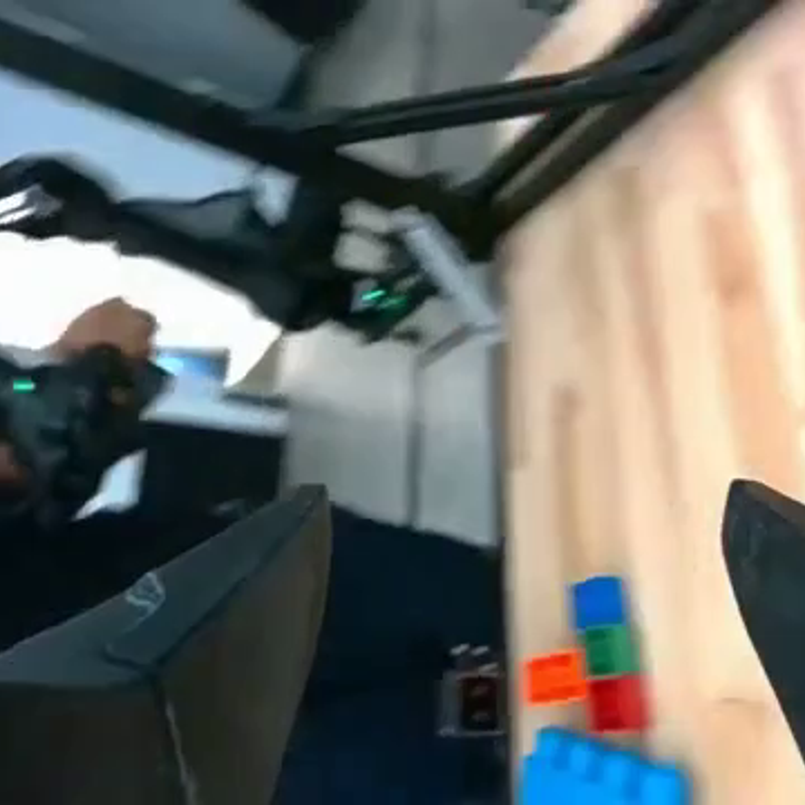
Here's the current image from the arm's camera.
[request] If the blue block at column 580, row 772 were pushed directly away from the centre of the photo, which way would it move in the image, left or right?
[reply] right
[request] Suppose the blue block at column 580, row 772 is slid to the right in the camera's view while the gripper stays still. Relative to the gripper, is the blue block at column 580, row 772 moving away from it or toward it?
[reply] away from it
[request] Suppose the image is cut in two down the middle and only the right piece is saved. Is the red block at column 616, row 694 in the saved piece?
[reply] yes
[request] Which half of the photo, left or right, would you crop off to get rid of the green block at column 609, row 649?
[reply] right
